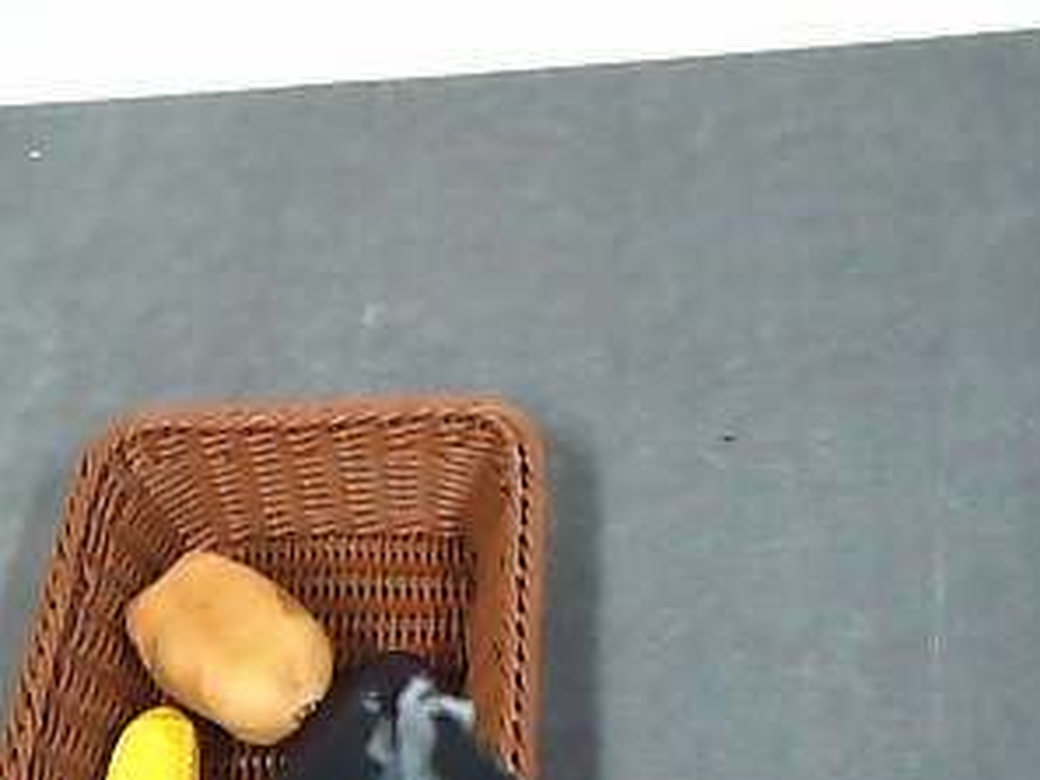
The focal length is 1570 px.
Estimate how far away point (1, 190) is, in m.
0.873
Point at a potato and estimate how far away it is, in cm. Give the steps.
Location: (236, 652)
Opposite edges: (154, 582), (306, 711)
Span in the image = √((306 - 154)² + (711 - 582)²) = 199 px
Physical span ≈ 7.8 cm
Depth = focal length · physical span / span in the image = 1570 · 7.8 / 199 = 61.5 cm
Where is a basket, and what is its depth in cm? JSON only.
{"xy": [393, 512], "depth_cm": 67.0}
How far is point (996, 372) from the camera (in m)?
0.704
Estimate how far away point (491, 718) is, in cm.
57.2
